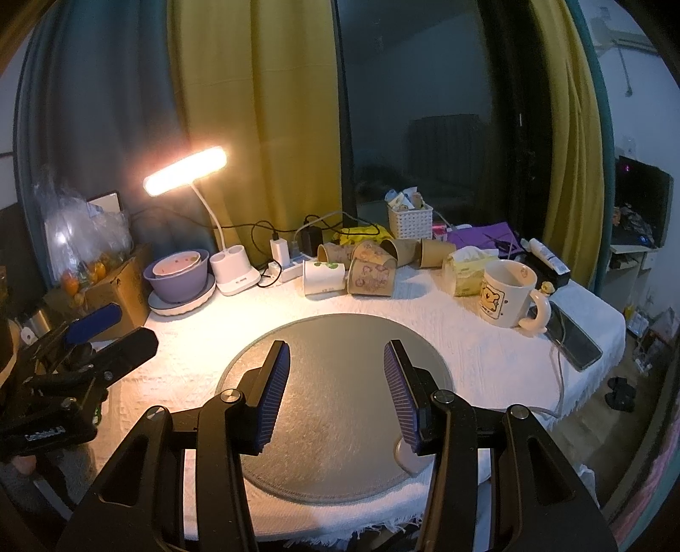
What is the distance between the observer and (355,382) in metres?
0.322

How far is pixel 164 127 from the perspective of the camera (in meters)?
0.397

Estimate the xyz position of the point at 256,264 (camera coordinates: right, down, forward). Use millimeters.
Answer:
(-202, -36, 640)

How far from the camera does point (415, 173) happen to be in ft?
2.798

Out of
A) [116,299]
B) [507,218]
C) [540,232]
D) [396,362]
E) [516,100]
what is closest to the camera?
[396,362]

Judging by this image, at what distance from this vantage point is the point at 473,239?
60.3cm

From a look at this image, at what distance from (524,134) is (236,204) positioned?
1.110 metres

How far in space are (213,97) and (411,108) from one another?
2.115ft

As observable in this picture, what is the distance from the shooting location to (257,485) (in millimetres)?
198

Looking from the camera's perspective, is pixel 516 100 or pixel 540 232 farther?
pixel 540 232

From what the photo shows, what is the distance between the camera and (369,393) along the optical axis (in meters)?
0.304

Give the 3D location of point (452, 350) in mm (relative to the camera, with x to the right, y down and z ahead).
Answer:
(171, 105, 351)

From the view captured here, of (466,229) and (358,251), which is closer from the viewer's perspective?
(358,251)

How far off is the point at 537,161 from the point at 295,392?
1.172 metres

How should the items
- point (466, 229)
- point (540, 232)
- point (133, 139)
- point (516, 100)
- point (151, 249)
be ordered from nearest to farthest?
point (133, 139) → point (151, 249) → point (466, 229) → point (516, 100) → point (540, 232)

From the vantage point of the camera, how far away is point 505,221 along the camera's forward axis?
3.413 feet

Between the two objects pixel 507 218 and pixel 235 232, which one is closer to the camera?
pixel 235 232

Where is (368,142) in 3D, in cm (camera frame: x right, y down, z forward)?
(9.8, -42.2, 72.9)

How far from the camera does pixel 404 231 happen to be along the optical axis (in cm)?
62.2

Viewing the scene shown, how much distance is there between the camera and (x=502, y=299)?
352 millimetres

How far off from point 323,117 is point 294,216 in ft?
0.806

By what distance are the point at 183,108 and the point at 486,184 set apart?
1201 millimetres

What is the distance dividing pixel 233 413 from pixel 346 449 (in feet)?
0.728
